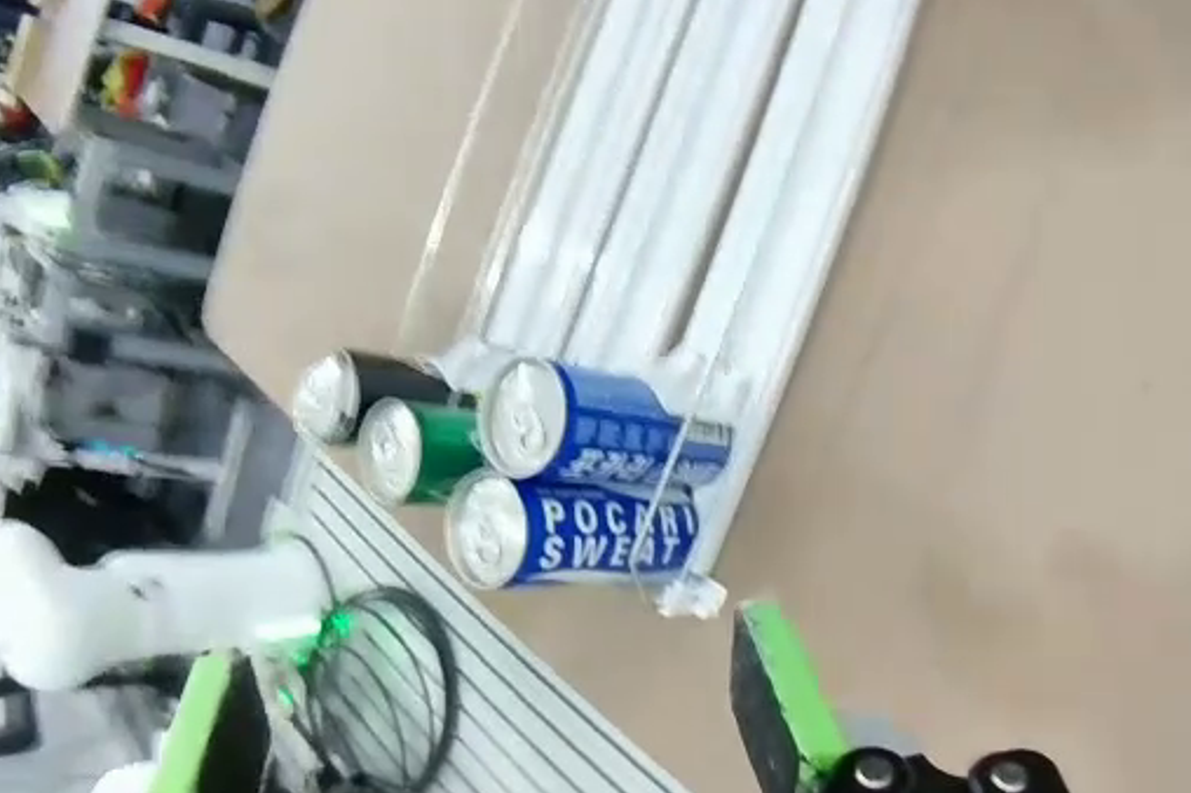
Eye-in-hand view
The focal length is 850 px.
Based on the image, is the blue can at (552, 418) more than 8 cm across?
no

The location of the green can at (418, 446): how do I move the blue can at (552, 418) there, using the camera's left/right, up/down and forward/back? In centimeters, please. Count right and down and forward as positive.
(-6.6, 1.4, 5.8)

